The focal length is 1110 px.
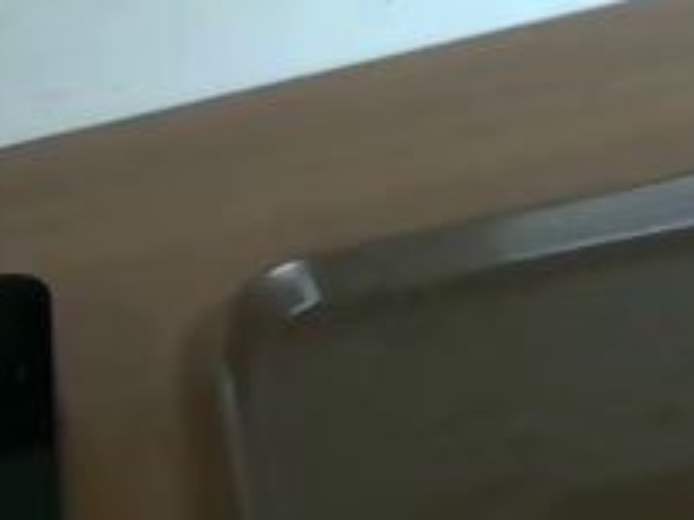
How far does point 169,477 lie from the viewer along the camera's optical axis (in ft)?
1.182

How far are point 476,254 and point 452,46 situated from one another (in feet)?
0.725

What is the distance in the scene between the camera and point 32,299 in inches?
15.50

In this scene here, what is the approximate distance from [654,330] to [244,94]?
0.294m

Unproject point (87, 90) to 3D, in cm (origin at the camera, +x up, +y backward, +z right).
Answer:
(9.4, -60.4, -14.5)

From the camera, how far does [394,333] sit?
41.1 cm

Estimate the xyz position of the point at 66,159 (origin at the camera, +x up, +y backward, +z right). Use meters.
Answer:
(0.054, -0.579, -0.150)

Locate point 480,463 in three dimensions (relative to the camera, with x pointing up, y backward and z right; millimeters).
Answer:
(-61, -353, 38)

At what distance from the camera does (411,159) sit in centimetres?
52.6

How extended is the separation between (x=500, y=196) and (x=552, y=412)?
14.0 centimetres

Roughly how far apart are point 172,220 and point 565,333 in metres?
0.190

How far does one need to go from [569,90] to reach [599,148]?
2.48 inches

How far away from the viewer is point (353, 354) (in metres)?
0.404

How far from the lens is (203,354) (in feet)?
1.365

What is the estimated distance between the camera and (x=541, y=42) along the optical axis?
24.38 inches

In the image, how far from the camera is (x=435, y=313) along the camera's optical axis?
42.1 centimetres

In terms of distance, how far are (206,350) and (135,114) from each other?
241mm

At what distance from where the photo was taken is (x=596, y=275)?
1.405 feet

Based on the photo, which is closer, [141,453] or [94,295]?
[141,453]
